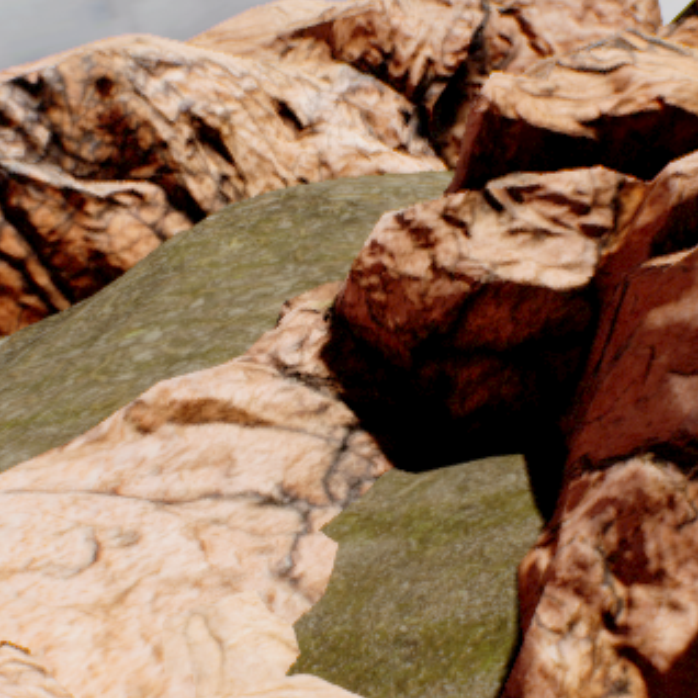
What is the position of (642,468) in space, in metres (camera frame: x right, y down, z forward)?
(2.93, 1.22, 7.19)

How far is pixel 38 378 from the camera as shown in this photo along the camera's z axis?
24214 mm

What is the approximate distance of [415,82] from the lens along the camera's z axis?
55.5 m

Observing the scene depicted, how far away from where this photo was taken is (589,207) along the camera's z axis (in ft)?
43.7

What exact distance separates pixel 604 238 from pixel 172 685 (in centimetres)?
1002

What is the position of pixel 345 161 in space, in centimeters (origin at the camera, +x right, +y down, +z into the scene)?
(-39, -1285, 4945)

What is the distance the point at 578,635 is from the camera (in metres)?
6.40

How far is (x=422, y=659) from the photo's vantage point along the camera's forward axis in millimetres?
7769

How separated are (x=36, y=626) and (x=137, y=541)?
2496mm

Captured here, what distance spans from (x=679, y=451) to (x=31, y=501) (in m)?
10.6

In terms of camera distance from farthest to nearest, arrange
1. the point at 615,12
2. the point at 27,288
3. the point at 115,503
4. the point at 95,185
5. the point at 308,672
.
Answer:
the point at 615,12
the point at 95,185
the point at 27,288
the point at 115,503
the point at 308,672

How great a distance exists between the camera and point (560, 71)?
1737cm

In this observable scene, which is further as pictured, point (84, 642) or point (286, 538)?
point (286, 538)

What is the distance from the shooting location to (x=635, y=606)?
20.5ft

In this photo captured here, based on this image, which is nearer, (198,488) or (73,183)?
(198,488)

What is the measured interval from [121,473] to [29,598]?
12.4 ft

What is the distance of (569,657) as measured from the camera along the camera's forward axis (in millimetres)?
6261

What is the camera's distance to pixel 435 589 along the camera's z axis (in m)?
9.02

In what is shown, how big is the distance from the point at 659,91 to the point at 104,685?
1482cm

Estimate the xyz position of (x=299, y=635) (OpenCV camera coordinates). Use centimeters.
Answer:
(-69, 390, 929)

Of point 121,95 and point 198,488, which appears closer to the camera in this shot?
point 198,488

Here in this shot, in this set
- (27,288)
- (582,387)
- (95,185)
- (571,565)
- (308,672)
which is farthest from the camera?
(95,185)

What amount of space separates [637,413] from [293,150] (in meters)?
42.8
